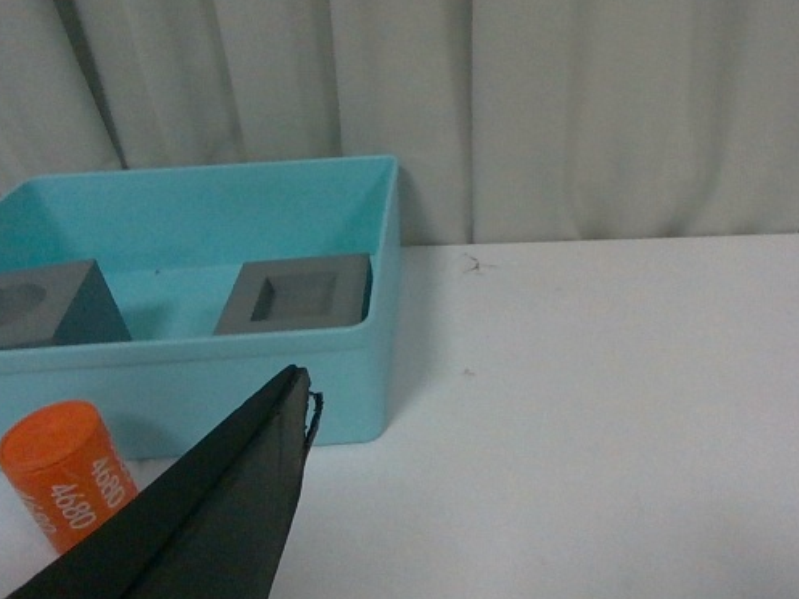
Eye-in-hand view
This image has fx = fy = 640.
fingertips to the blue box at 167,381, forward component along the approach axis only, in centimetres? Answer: Close to 19.5 centimetres.
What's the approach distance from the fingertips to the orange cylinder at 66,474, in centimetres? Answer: 13.4 centimetres more.
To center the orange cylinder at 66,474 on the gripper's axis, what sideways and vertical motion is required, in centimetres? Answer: It's 21.9 centimetres to the left and 19.3 centimetres down in the gripper's frame.
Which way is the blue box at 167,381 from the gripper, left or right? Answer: The answer is left.
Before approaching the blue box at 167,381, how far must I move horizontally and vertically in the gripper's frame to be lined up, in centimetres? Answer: To center the blue box at 167,381 on the tool axis, the gripper moves 19.4 centimetres to the left and 19.0 centimetres down.
